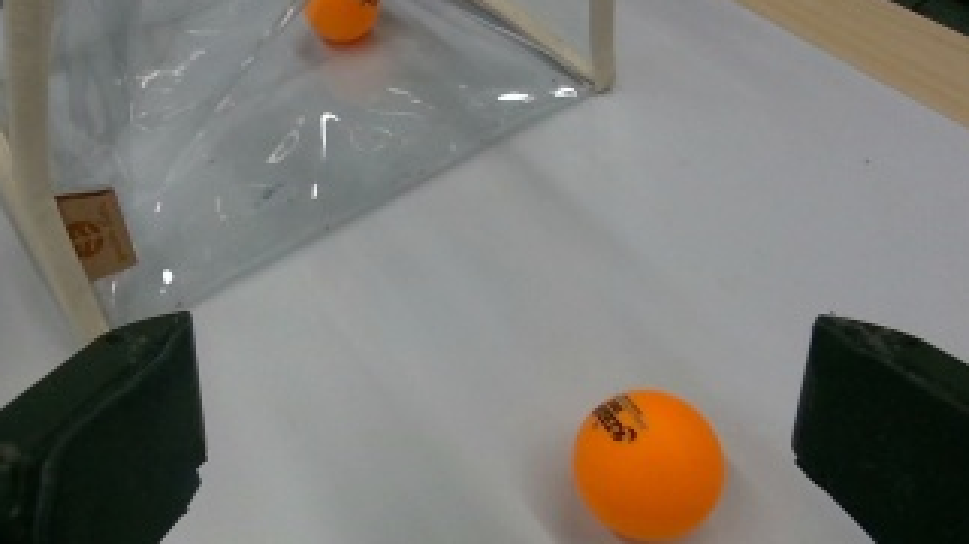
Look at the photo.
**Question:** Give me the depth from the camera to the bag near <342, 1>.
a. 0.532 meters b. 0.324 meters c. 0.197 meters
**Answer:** b

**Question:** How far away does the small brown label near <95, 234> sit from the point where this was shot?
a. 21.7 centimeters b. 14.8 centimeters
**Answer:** a

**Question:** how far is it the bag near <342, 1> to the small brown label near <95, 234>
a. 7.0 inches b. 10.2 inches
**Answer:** a

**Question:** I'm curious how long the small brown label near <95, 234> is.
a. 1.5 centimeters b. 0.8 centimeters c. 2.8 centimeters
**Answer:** c

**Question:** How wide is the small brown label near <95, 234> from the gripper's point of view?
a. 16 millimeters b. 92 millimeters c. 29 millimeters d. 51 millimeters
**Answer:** a

